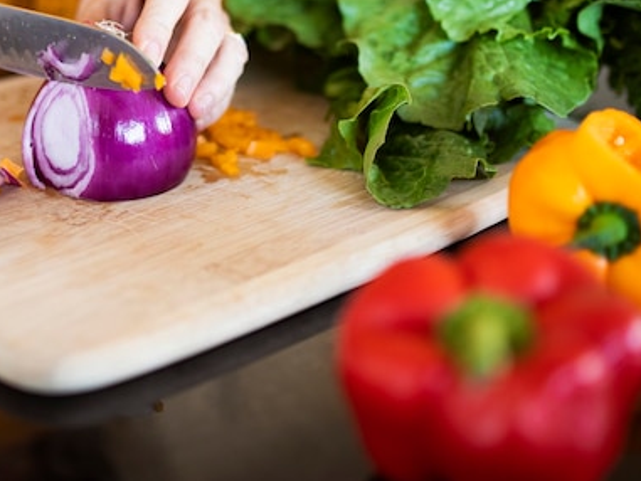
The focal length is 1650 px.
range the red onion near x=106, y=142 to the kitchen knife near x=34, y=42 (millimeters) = 66
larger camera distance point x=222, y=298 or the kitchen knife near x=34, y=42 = kitchen knife near x=34, y=42
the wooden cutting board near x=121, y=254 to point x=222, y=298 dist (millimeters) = 66
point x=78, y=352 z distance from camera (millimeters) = 689
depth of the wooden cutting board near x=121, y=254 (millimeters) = 768
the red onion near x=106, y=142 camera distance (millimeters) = 813
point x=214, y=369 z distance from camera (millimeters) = 707
